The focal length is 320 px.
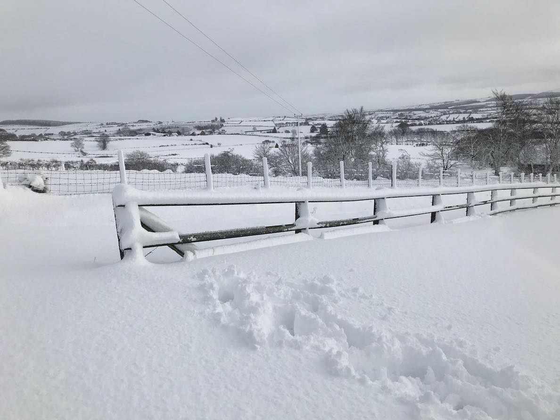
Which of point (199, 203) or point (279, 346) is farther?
point (199, 203)

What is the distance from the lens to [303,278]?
9.14 ft

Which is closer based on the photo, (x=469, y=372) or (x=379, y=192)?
(x=469, y=372)

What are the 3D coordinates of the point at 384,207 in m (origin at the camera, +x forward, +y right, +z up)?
(5.25, 1.70, 0.05)

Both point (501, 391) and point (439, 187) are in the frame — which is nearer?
point (501, 391)

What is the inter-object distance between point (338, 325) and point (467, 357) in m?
0.75

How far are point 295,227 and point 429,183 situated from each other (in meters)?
26.3

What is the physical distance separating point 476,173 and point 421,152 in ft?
82.6

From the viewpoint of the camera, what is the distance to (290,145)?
4122 cm

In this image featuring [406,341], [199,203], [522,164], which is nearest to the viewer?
[406,341]

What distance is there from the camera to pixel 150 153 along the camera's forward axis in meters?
32.7

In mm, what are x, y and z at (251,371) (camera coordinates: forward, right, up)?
(1669, -145, -837)

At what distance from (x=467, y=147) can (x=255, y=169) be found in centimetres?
3207

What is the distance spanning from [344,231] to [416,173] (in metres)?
30.4

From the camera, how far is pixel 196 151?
116ft

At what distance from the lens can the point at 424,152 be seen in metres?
53.0

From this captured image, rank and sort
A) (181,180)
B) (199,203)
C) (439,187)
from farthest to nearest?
(181,180)
(439,187)
(199,203)

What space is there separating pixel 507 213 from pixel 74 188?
13.8 m

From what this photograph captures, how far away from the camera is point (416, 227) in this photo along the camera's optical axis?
5.40 m

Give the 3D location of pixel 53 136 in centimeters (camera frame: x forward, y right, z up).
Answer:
(4119, -2889, 934)

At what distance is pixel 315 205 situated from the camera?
11867 millimetres

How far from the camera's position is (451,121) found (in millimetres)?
76938

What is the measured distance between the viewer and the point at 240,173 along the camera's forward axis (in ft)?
71.2
